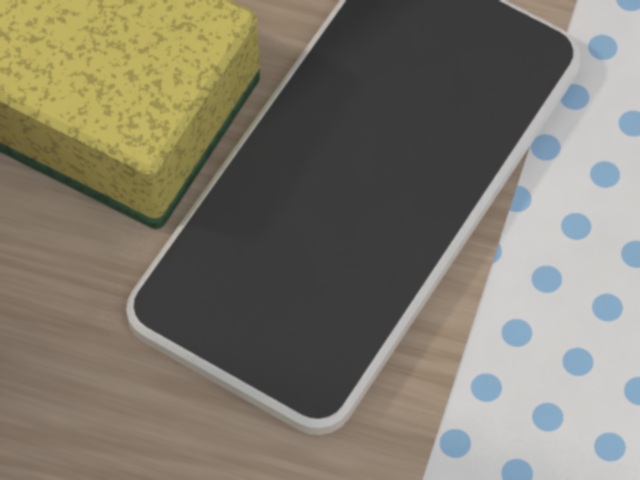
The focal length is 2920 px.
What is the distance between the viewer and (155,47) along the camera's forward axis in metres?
0.833

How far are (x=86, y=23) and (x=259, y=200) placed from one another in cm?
7.1

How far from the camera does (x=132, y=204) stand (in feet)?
2.753

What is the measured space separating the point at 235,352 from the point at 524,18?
138 millimetres

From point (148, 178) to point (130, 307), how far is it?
0.038 meters

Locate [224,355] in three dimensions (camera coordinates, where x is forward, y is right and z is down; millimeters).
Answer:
(820, -27, 32)

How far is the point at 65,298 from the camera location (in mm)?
838

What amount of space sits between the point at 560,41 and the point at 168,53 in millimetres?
120

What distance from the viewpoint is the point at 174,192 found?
0.841m

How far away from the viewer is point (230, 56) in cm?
83.3

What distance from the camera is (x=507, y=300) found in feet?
2.746

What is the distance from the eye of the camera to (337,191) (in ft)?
2.767

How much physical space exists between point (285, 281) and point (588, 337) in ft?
0.288

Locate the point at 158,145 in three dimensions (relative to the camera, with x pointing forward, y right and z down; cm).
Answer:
(81.8, -4.5, -2.7)

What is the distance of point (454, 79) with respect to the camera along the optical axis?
0.860m

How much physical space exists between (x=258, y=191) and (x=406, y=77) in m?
0.058

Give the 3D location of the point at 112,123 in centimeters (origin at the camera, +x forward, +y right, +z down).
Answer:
(82.2, -5.8, -3.3)

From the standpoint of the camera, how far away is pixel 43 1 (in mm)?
840
